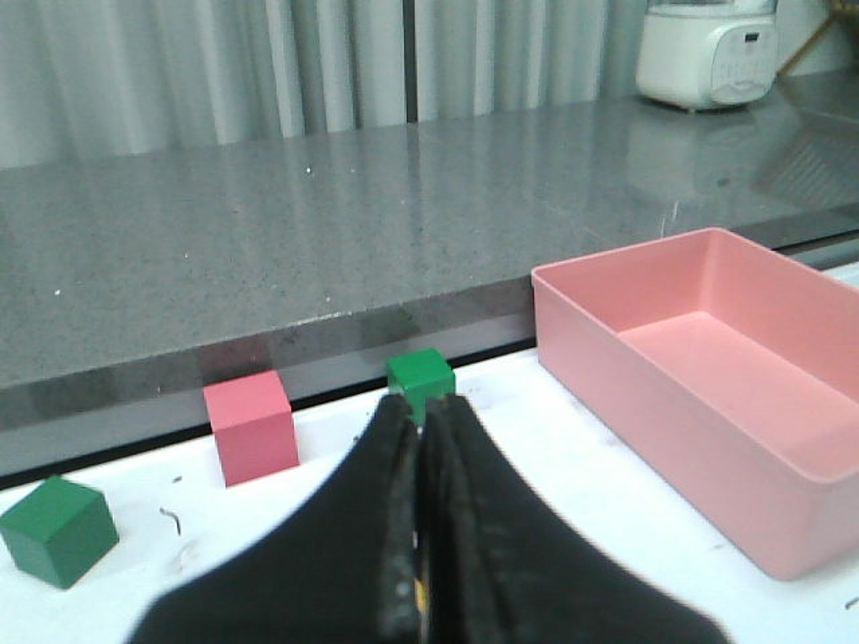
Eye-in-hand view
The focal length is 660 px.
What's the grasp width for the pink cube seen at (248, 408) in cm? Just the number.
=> 5.8
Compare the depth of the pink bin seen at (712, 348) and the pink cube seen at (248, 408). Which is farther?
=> pink bin
